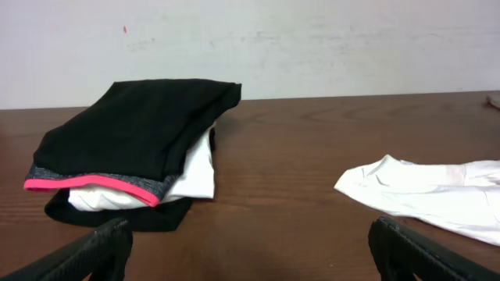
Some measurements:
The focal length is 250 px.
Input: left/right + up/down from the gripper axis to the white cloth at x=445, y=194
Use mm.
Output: Right by 243 mm and down by 127 mm.
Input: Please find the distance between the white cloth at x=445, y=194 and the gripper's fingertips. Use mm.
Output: 330 mm.
